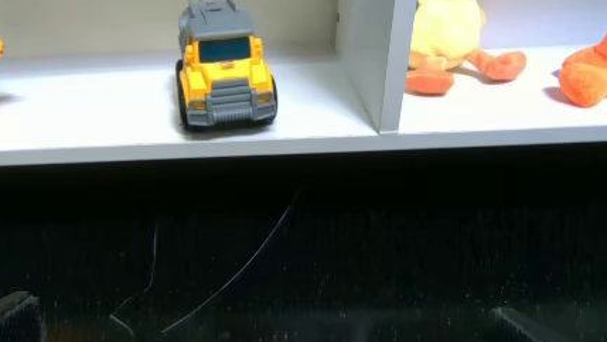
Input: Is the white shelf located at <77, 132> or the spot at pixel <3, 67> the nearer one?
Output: the white shelf located at <77, 132>
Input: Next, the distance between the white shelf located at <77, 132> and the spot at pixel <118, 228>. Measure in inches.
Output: 3.8 in
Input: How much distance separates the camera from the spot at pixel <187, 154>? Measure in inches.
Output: 11.8 in
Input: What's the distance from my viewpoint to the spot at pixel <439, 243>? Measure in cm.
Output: 36.4 cm
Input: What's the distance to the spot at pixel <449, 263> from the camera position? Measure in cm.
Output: 34.5 cm
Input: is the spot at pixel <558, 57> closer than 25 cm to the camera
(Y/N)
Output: N
